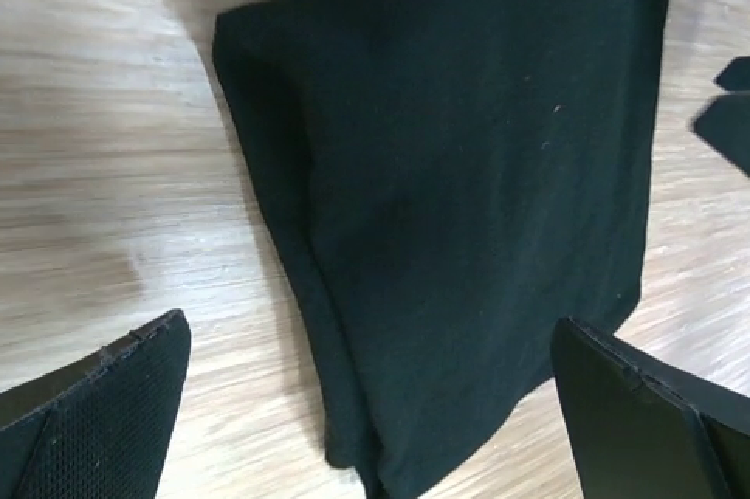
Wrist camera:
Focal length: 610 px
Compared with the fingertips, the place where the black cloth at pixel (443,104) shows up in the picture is higher.
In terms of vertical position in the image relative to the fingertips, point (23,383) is further down.
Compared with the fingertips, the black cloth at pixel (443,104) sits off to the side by 2 centimeters right.
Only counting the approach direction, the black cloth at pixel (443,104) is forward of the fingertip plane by 5 centimeters.
